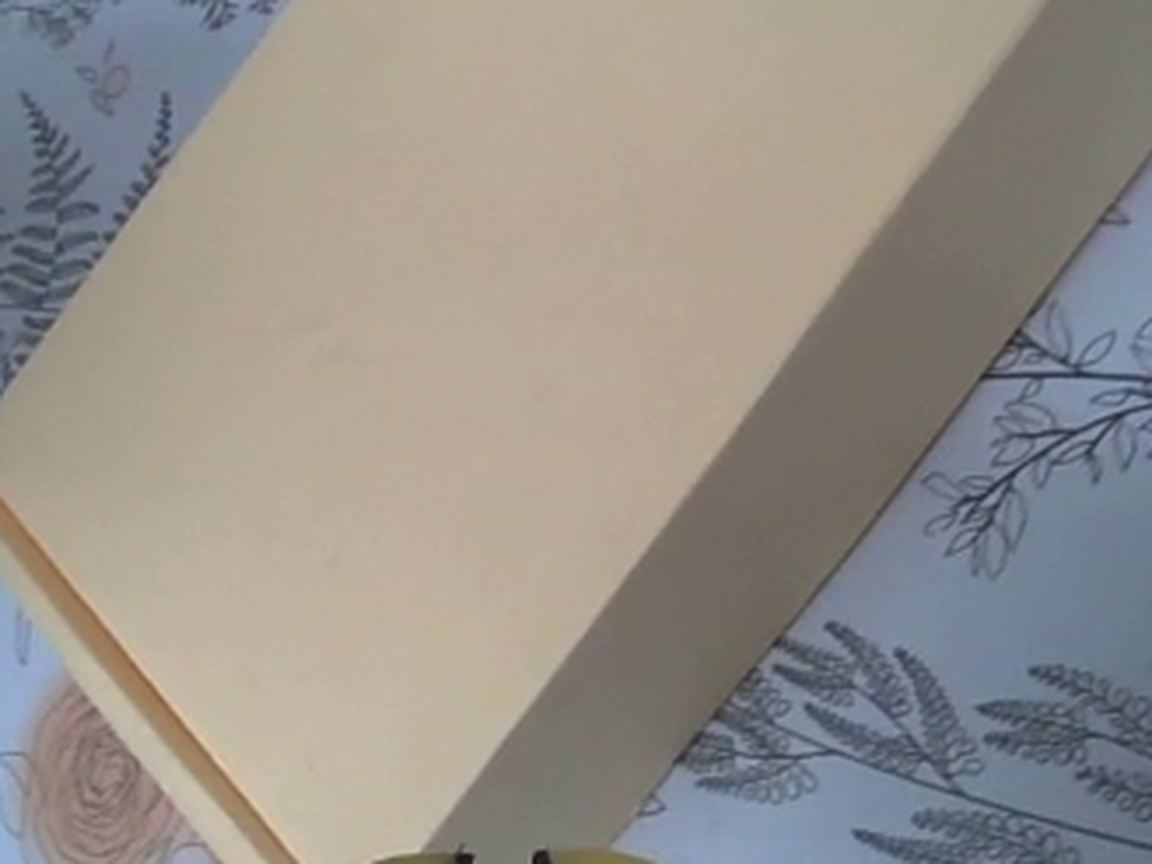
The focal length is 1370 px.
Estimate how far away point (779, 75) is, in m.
0.16
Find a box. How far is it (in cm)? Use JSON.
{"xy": [583, 257], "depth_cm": 16.5}
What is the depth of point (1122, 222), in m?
0.18
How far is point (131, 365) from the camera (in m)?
0.20
